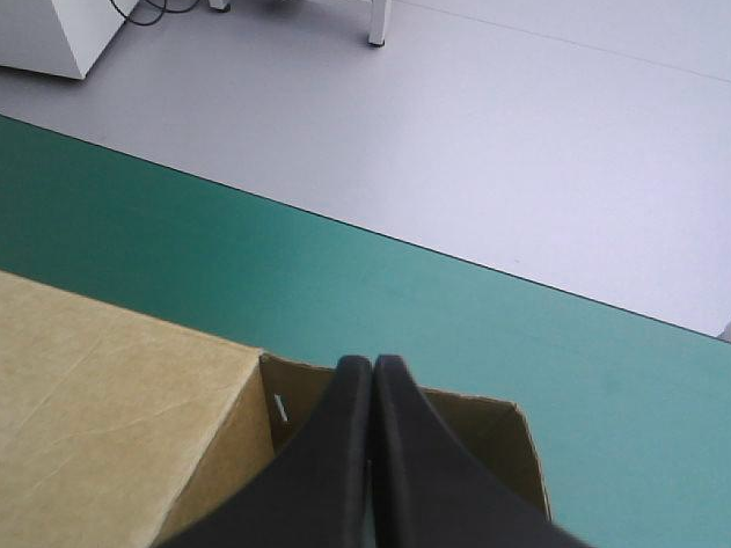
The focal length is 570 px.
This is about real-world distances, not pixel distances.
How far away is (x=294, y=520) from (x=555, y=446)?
38.8cm

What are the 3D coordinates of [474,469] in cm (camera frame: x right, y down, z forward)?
(1.5, 2.7, 8.0)

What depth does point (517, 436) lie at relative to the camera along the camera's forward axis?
25.6 centimetres

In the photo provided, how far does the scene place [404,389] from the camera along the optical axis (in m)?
0.103

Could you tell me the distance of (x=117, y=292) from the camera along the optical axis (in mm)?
449

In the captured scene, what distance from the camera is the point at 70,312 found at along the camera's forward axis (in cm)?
24.5

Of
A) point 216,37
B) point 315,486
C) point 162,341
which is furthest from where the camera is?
point 216,37

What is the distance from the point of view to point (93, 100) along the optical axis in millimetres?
1532

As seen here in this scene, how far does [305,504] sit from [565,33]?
2.048 metres

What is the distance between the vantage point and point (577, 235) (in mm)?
1381

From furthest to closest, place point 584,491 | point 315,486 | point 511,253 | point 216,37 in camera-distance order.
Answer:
point 216,37 → point 511,253 → point 584,491 → point 315,486

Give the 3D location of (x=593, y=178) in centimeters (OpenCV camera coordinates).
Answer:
(59.3, -24.8, 148.6)

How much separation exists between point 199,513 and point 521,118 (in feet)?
5.112

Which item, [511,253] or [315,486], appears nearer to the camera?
[315,486]

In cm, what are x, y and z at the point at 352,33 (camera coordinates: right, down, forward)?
(-4.0, -75.3, 176.0)

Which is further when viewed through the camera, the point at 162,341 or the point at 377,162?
the point at 377,162

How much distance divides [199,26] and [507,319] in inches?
63.34

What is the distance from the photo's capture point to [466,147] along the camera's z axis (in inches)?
59.73

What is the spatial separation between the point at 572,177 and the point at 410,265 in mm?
1142

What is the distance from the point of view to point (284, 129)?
151.8 centimetres

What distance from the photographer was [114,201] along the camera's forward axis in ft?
1.627

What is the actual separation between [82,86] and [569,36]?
1.476m
